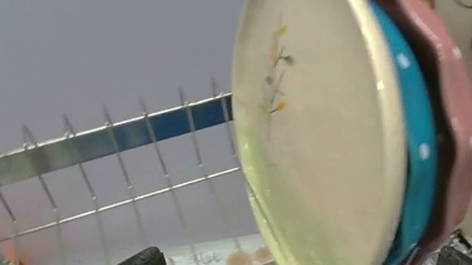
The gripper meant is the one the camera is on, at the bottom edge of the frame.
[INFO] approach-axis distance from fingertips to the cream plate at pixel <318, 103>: 14 centimeters
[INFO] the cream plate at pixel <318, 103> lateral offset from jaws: right by 1 centimeter
